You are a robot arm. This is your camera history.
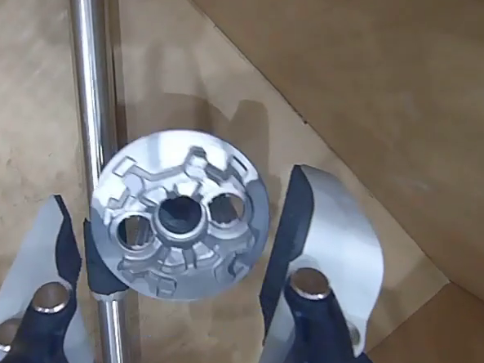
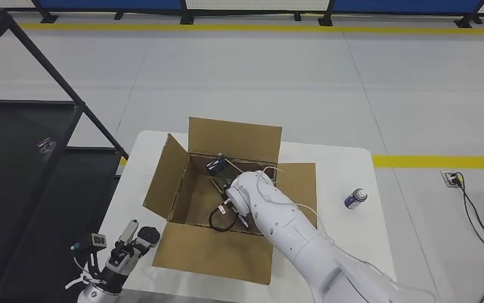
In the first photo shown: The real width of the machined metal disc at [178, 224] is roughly 5.6 cm.
